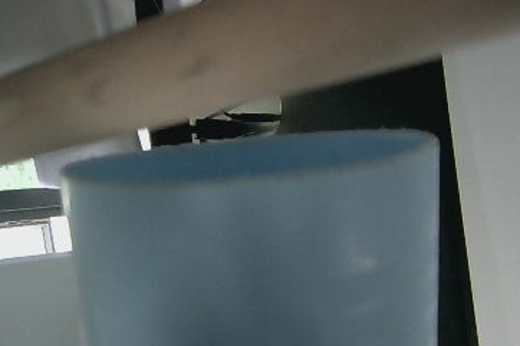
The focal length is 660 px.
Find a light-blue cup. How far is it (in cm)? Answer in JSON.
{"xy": [259, 270], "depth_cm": 10.1}
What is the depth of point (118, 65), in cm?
7.8
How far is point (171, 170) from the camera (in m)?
0.163
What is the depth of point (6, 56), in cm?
14.8
